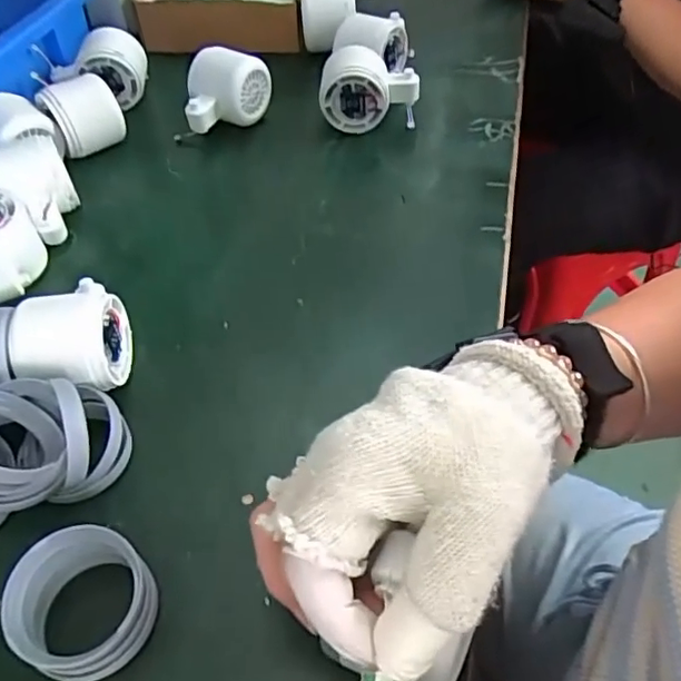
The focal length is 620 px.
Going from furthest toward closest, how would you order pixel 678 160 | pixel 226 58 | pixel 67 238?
1. pixel 678 160
2. pixel 226 58
3. pixel 67 238

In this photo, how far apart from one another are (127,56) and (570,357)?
512 mm

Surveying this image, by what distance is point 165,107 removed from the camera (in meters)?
0.630

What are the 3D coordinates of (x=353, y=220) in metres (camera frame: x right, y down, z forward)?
(0.010, -0.092, 0.478)

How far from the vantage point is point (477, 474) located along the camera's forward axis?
21.4cm

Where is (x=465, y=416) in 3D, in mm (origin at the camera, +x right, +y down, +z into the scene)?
(46, 28, 228)

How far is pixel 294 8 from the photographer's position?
2.070ft

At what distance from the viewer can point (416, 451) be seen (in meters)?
0.220

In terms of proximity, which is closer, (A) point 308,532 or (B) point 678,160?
(A) point 308,532

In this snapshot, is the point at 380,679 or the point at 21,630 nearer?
the point at 380,679

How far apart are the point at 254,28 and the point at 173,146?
182 mm

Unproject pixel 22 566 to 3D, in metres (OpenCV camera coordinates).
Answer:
(-0.144, 0.103, 0.292)

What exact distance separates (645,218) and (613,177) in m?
0.088

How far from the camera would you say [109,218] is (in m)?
0.518

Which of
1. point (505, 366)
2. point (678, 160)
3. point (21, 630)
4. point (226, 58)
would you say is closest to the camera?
point (505, 366)

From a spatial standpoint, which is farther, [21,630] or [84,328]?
[84,328]

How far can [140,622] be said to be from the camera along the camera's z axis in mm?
298

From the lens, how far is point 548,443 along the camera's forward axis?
23.3 cm

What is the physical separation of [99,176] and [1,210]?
11.9cm

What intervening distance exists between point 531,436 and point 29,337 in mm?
284

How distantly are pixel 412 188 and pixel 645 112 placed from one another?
1.335 ft

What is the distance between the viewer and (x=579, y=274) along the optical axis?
3.288 ft

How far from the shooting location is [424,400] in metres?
0.233
